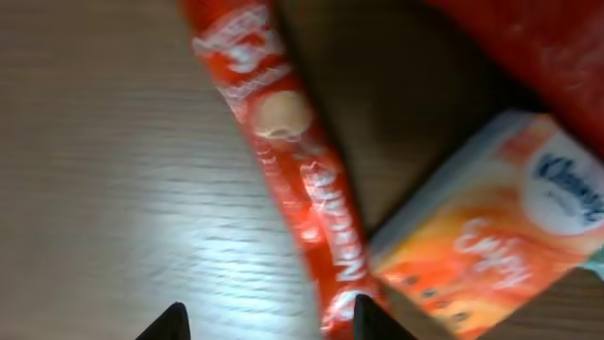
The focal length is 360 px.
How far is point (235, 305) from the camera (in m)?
0.17
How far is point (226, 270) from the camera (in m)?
0.17
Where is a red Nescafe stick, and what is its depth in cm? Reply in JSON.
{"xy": [293, 143], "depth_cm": 13.0}
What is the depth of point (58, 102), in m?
0.15
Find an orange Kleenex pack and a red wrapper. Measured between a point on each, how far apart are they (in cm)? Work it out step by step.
Orange Kleenex pack: at (498, 254), depth ≈ 11.9 cm
Red wrapper: at (553, 44), depth ≈ 10.2 cm
Gap in the image plane ≈ 6.3 cm
Depth gap = 11.9 - 10.2 = 1.7 cm
Straight-line distance = √(gap in the image plane² + depth gap²) = √(6.3² + 1.7²) = 6.5 cm
